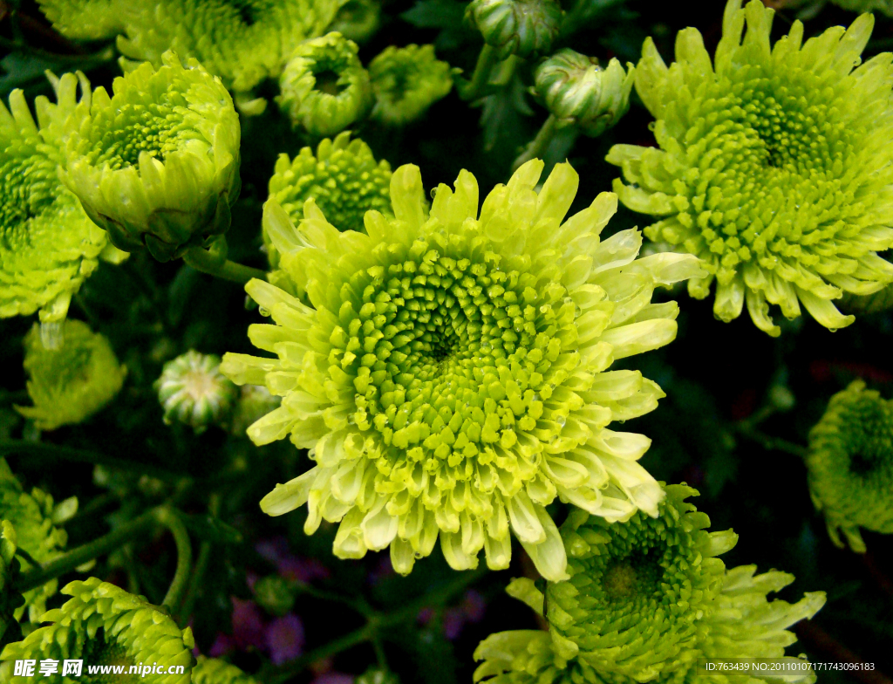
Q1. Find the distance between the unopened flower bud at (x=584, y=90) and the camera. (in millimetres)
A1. 163 mm.

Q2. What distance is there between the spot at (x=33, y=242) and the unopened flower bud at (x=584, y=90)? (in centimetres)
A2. 9.0 cm.

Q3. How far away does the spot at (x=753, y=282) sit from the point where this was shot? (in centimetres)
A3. 16.9 cm.

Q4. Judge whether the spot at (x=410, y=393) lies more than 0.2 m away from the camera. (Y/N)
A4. N.

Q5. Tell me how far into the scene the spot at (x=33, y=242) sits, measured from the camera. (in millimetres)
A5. 174 mm.

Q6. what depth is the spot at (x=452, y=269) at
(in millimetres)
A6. 155 mm.

